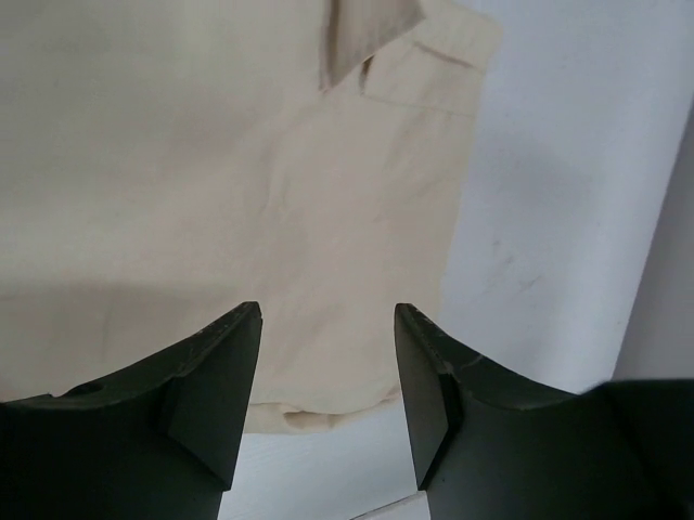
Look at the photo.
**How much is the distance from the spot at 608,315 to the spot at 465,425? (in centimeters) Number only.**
63.7

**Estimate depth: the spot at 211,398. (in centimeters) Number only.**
9.7

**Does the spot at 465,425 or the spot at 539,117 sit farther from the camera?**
spot at 539,117

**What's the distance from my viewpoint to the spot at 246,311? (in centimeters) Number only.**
13.5

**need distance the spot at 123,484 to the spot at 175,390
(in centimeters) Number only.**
1.7

